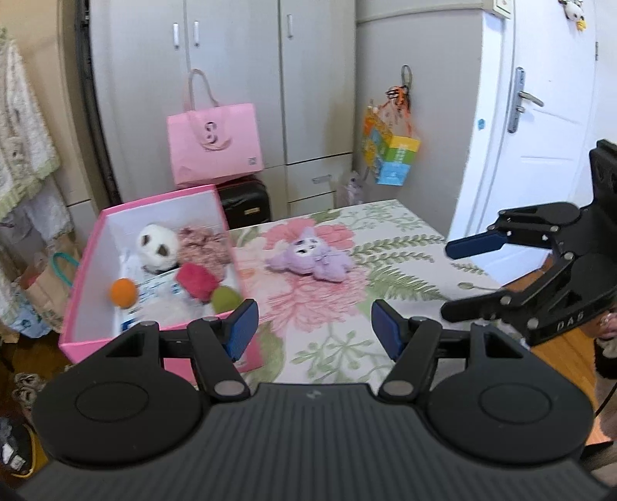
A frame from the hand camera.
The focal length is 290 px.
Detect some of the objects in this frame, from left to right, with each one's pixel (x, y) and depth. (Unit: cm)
- pink box: [91, 321], 26.4 cm
- orange ball: [123, 293], 33.0 cm
- white door: [140, 63], 72.2 cm
- panda plush toy: [158, 246], 39.7 cm
- red plush toy: [197, 281], 35.6 cm
- pink tote bag: [218, 144], 91.3 cm
- green plush toy: [224, 299], 35.5 cm
- white door: [236, 44], 84.5 cm
- black suitcase: [245, 200], 96.0 cm
- white wardrobe: [294, 60], 97.5 cm
- purple plush toy: [309, 254], 42.9 cm
- white door: [318, 37], 95.6 cm
- colorful plastic bag: [390, 146], 88.0 cm

